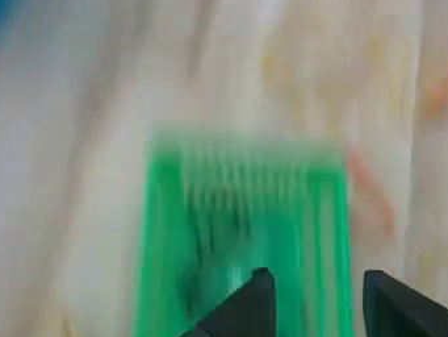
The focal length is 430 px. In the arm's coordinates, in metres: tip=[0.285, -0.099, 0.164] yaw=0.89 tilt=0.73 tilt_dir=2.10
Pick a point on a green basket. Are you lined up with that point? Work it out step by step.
Green basket: at (247, 208)
Spot straight below the gripper: (219, 328)
Offset right in the image ≈ 0.015 m
Offset up in the image ≈ 0.077 m
Image right, in the arm's axes = (cos(yaw), sin(yaw)) = (cos(0.89), sin(0.89)) = (0.629, 0.777)
Image up, in the arm's axes = (-sin(yaw), cos(yaw)) = (-0.777, 0.629)
Move = offset right · image right + offset up · image up = 0.015 · (0.629, 0.777) + 0.077 · (-0.777, 0.629) = (-0.050, 0.060) m
Target = tip + move = (0.285, -0.099) + (-0.050, 0.060) = (0.235, -0.039) m
Length of the move = √((-0.050)² + 0.060²) = 0.078 m
Lined up (within 0.02 m)? 0.078 ≥ 0.02, so no
